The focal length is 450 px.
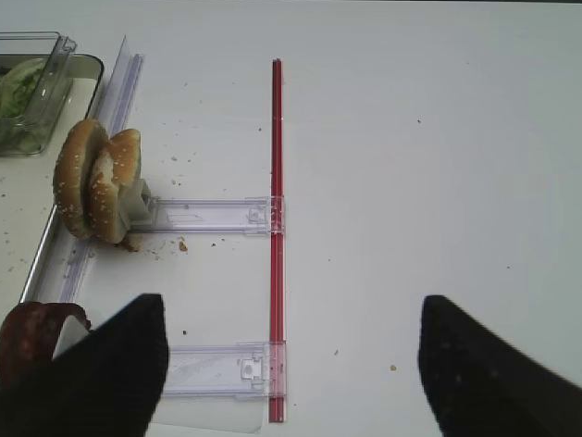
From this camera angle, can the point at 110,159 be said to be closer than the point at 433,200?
Yes

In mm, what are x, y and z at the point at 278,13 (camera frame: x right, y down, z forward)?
(-17, -273, 596)

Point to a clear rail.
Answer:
[213, 216]

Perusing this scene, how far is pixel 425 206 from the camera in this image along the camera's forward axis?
42.2cm

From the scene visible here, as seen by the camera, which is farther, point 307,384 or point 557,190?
point 557,190

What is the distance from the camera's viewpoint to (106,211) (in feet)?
1.09

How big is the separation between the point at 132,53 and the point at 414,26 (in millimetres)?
359

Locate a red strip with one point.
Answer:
[276,229]

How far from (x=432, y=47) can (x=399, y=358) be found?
0.40 meters

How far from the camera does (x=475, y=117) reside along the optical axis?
49.3cm

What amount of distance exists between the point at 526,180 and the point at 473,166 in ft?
0.17

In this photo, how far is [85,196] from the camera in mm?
332

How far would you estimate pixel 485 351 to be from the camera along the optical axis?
0.290 ft

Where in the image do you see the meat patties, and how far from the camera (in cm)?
(28, 343), 27.6 cm

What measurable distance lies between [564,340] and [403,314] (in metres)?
0.12

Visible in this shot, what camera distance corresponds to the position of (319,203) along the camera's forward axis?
42.1cm

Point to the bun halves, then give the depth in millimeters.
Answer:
[96,181], 328 millimeters

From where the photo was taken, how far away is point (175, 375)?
0.33 m

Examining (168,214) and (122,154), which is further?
(168,214)

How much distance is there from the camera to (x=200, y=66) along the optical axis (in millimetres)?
530

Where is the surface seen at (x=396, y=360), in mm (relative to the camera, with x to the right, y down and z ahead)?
(78, 105, 340)
